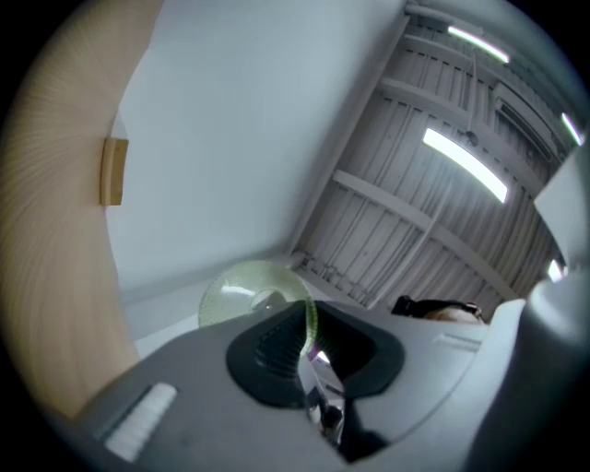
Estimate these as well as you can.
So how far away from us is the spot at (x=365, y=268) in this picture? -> roughly 1830mm
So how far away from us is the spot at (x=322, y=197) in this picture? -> roughly 1721mm
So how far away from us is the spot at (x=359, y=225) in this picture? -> roughly 1817mm
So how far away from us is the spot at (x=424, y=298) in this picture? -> roughly 1471mm
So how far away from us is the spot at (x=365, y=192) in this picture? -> roughly 1493mm
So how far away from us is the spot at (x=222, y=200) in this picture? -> roughly 804mm
